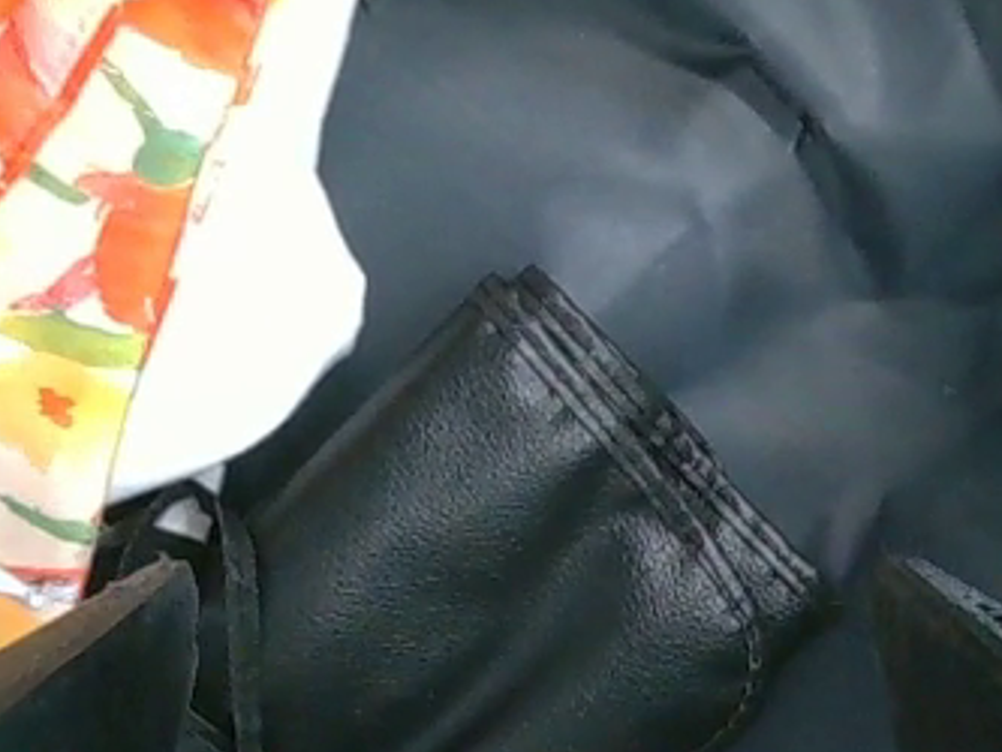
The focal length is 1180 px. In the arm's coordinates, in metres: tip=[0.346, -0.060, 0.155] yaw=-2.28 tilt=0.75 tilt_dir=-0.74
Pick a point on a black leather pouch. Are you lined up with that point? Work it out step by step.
Black leather pouch: pixel (479, 591)
Spot straight below the gripper: (521, 437)
Gap right in the picture ~ -0.009 m
Gap up in the picture ~ -0.034 m
Picture right, in the arm's axes = (cos(yaw), sin(yaw)) = (cos(-2.28), sin(-2.28)) = (-0.651, -0.759)
Picture up, in the arm's axes = (-sin(yaw), cos(yaw)) = (0.759, -0.651)
Move = gap right * picture right + gap up * picture up = -0.009 * (-0.651, -0.759) + (-0.034) * (0.759, -0.651) = (-0.020, 0.029) m
Target = tip + move = (0.346, -0.060) + (-0.020, 0.029) = (0.326, -0.031) m
Distance to move = sqrt((-0.020)**2 + 0.029**2) = 0.035 m
Lined up (within 0.02 m)? 0.035 >= 0.02, so no
